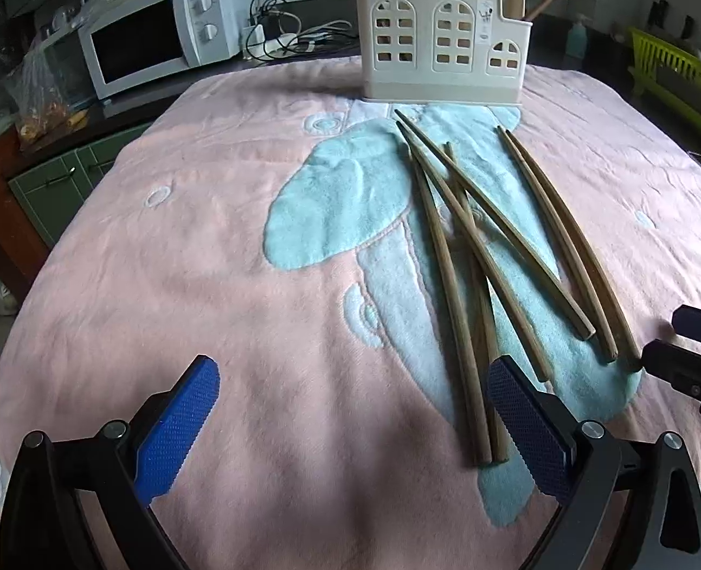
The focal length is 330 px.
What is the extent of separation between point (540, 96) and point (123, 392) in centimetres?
52.9

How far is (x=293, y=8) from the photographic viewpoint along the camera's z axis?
76.9cm

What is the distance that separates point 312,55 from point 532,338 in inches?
27.17

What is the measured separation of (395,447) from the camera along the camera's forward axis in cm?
11.9

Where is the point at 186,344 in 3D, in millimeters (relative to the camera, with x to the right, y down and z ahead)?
(-82, 31, 151)

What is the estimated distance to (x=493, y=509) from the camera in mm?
99

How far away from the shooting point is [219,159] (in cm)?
26.4

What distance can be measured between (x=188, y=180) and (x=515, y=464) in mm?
293

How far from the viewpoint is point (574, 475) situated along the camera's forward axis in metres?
0.06

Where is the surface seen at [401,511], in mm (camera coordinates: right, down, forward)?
(18, 84, 103)

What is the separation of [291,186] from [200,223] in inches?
2.73

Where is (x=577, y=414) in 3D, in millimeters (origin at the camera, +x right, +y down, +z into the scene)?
(101, 60, 117)

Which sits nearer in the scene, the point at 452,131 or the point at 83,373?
the point at 83,373

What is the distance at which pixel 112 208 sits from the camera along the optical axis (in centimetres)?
23.7

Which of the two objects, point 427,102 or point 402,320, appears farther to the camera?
point 427,102

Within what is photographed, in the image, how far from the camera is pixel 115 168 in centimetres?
29.3

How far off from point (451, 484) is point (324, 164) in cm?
22.5

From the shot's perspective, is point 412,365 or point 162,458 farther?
point 412,365

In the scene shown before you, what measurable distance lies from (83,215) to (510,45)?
472 mm

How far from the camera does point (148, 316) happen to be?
0.16 metres

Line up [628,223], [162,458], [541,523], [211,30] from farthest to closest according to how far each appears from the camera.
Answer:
1. [211,30]
2. [628,223]
3. [541,523]
4. [162,458]

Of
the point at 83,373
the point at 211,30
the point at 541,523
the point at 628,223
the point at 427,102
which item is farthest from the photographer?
the point at 211,30

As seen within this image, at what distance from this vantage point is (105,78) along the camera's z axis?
589mm
